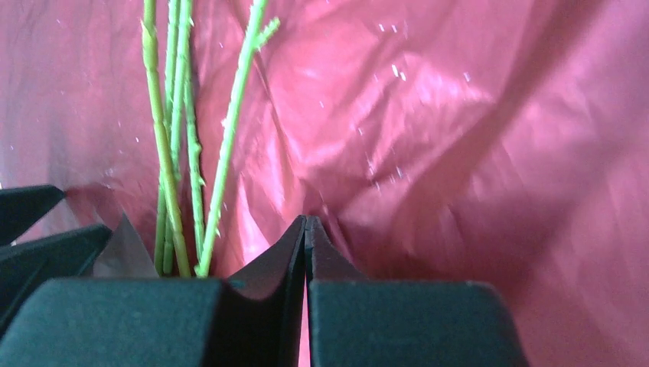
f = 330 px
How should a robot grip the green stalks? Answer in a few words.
Gently, to avoid crushing or snapping them.

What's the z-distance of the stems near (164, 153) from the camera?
0.173 m.

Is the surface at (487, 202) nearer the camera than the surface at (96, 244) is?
Yes.

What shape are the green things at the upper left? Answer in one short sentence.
They are long, thin and mostly straight, like rods.

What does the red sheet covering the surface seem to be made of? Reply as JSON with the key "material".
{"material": "plastic"}

